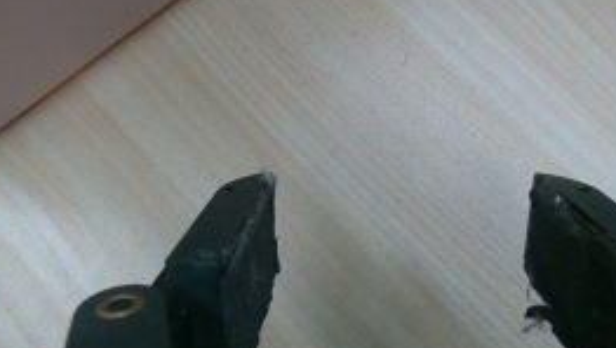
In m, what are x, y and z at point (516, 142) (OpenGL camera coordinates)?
(0.059, 0.009, -0.139)

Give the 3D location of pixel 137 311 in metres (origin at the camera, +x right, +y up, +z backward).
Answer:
(-0.021, -0.018, -0.067)

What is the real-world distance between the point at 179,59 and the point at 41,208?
5.4cm

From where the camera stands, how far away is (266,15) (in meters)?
0.153

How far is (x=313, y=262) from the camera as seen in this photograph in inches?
5.18

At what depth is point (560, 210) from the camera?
83 mm

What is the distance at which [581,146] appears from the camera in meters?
0.138

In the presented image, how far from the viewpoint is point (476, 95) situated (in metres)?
0.144

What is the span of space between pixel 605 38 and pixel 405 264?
94 millimetres

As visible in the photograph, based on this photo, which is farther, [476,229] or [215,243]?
[476,229]

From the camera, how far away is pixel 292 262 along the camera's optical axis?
132 millimetres

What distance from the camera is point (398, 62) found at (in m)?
0.147

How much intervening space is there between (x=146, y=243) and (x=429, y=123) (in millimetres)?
82

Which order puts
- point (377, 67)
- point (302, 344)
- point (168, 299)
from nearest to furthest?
point (168, 299)
point (302, 344)
point (377, 67)

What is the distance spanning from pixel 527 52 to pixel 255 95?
0.081 meters

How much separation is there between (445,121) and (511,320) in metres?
0.056

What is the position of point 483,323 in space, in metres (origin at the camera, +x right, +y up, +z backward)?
(0.044, -0.038, -0.125)

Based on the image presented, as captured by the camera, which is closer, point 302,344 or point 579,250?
point 579,250

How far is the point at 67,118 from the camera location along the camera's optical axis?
0.146 metres

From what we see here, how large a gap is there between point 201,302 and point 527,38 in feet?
0.414

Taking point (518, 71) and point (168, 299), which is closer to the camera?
point (168, 299)

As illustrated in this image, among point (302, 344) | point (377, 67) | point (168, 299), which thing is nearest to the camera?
point (168, 299)

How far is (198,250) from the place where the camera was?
0.240 feet
